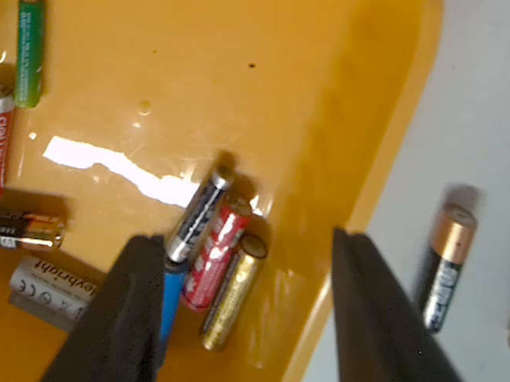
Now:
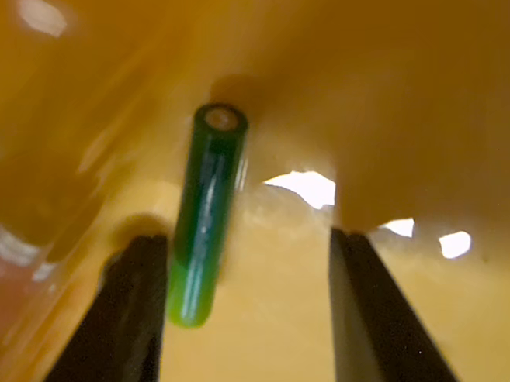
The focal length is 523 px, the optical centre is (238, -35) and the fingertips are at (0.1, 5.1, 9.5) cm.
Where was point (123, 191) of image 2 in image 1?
out of view
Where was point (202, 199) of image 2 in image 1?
[25, 30]
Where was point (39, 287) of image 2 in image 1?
out of view
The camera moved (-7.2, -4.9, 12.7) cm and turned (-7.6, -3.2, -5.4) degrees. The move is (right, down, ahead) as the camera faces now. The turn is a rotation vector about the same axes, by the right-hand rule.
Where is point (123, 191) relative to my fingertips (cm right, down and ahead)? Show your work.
Same point in image 1: out of view, so can't triangulate
Estimated depth ≈ 10.9 cm
Right of the camera ≈ -2.4 cm
Down from the camera ≈ 4.4 cm
Offset = (right, down, depth) - fingertips = (-2.4, 4.4, 10.9) - (0.1, 5.1, 9.5) = (-2.5, -0.7, 1.4) cm
Would the fingertips close on that exact spot? no
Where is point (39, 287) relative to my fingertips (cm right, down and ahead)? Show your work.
Same point in image 1: out of view, so can't triangulate
Estimated depth ≈ 11.1 cm
Right of the camera ≈ -4.2 cm
Down from the camera ≈ 6.4 cm
Offset = (right, down, depth) - fingertips = (-4.2, 6.4, 11.1) - (0.1, 5.1, 9.5) = (-4.3, 1.3, 1.6) cm
Would the fingertips close on that exact spot? no
